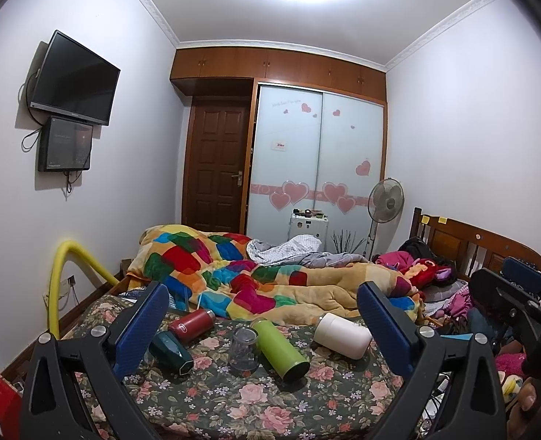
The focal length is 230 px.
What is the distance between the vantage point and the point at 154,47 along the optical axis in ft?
4.98

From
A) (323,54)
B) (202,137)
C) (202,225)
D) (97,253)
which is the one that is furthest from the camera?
(202,225)

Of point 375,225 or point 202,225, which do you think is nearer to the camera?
point 375,225

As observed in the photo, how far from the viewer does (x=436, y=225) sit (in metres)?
1.36

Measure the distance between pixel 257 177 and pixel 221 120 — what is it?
1133mm

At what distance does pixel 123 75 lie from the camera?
123.1 cm

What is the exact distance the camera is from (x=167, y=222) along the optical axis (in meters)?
2.77

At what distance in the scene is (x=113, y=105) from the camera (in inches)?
48.66

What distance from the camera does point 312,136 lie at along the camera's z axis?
7.537 feet

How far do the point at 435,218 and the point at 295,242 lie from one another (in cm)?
111.2

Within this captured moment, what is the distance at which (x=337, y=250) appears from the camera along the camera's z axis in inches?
97.23

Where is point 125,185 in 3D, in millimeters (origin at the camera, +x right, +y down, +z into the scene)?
(-1265, -299, 1664)

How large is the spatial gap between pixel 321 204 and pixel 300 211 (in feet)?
1.00

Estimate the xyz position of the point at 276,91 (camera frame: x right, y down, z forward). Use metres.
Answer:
(0.081, -1.417, 2.199)

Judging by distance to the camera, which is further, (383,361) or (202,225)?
(202,225)

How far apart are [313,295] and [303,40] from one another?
2.49 metres

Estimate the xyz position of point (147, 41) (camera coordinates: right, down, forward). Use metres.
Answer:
(-1.123, -1.664, 1.354)

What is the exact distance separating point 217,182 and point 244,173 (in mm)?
778

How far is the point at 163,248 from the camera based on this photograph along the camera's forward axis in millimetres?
952

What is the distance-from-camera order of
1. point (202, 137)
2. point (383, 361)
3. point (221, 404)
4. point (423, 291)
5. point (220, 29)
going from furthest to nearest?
1. point (202, 137)
2. point (220, 29)
3. point (423, 291)
4. point (383, 361)
5. point (221, 404)

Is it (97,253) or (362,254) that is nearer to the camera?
(97,253)

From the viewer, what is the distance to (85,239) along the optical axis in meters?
1.16

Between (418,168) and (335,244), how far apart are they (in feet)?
4.04
